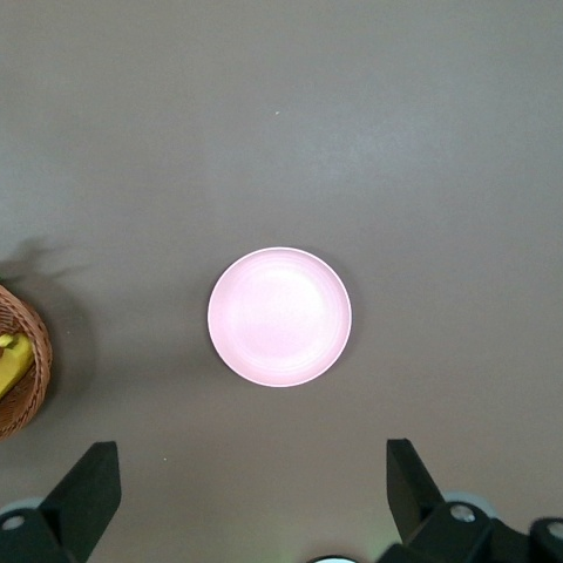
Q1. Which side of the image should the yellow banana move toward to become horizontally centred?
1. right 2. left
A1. 1. right

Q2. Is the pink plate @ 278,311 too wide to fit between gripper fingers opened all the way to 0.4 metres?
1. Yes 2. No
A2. 2. No

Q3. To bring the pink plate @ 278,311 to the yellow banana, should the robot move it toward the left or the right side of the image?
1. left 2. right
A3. 1. left

